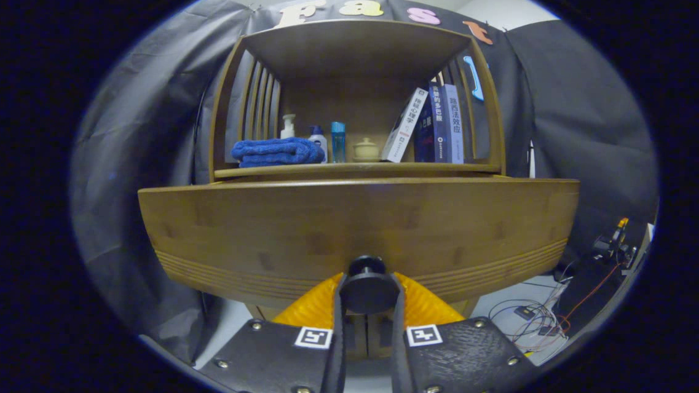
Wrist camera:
- the spot at pixel 354,76 observed depth: 22.9 inches.
- the spot at pixel 380,124 depth from viewpoint: 24.5 inches.
- range the spot at pixel 503,161 to the spot at pixel 422,123: 11.5 inches.
- lens-to-spot at pixel 393,95 distance: 23.8 inches.
- the spot at pixel 422,123 minus the spot at pixel 262,158 depth: 6.5 inches.
- the spot at pixel 197,176 depth from viewpoint: 24.7 inches.
